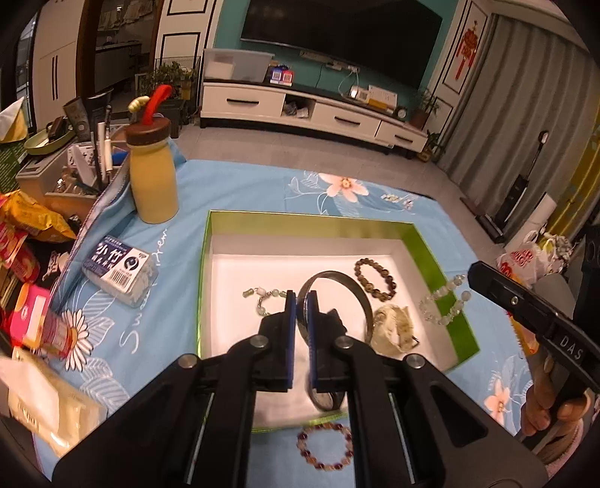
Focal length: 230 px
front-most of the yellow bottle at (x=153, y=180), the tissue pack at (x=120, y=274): The tissue pack.
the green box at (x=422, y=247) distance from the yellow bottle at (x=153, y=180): 37 centimeters.
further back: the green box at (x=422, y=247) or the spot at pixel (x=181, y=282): The green box at (x=422, y=247).
